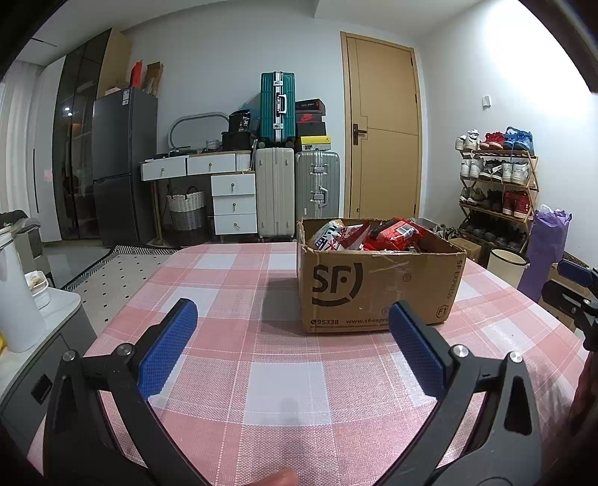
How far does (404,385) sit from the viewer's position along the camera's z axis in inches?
7.70

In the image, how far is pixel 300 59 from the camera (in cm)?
210.4

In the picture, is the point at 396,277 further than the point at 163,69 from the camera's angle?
No

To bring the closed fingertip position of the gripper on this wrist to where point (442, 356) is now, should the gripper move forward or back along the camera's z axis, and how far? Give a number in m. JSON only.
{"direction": "back", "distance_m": 0.067}

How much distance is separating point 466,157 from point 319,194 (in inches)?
66.85

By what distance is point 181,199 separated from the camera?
78.39 inches

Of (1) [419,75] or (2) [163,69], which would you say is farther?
(1) [419,75]

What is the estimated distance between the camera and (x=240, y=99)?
2178mm

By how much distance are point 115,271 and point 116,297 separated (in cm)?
50.8

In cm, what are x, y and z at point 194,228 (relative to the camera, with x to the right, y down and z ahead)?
(-96.7, -6.8, 211.7)

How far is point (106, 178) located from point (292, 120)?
2.06 meters

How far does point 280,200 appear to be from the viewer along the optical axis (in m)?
2.04

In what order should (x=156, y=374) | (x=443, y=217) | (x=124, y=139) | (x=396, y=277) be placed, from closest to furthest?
(x=156, y=374)
(x=396, y=277)
(x=124, y=139)
(x=443, y=217)

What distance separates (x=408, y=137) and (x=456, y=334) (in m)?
2.92

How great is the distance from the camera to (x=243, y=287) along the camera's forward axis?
16.66 inches

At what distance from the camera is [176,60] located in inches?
76.71

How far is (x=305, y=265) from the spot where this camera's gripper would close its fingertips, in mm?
142

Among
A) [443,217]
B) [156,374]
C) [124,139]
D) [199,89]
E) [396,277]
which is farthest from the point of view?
[443,217]

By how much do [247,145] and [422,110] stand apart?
8.260ft

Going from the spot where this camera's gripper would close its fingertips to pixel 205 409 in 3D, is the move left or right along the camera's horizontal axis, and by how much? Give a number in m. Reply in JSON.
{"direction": "left", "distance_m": 0.088}

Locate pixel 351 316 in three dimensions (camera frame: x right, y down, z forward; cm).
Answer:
(7.7, 10.6, 28.4)

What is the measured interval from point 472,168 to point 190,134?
3007 millimetres

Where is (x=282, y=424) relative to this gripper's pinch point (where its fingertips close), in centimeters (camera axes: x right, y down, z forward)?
(-1.0, 14.2, 3.2)

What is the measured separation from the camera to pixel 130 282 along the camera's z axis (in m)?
1.44

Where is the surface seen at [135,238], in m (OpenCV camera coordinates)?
(-1.656, 0.029, 2.003)

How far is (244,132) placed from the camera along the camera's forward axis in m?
1.94
